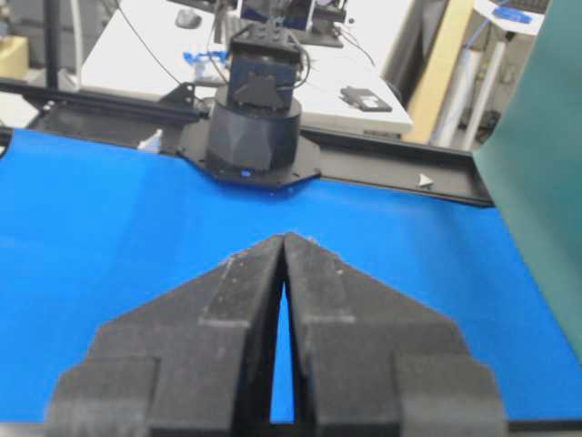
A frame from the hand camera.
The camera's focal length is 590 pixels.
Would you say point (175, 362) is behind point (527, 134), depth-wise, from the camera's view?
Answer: nope
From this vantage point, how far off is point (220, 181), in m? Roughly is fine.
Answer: 0.79 m
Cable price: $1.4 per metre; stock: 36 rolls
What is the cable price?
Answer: The cable costs $1.4 per metre.
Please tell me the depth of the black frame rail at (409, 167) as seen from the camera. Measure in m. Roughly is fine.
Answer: 0.96 m
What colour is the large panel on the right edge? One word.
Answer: Green
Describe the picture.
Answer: A dark gripper points over a bright blue surface, with a black robot base on a dark rail and a cluttered white table behind it.
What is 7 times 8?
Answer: It's 56
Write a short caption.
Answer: A robot's gripper hovers above an empty blue work surface.
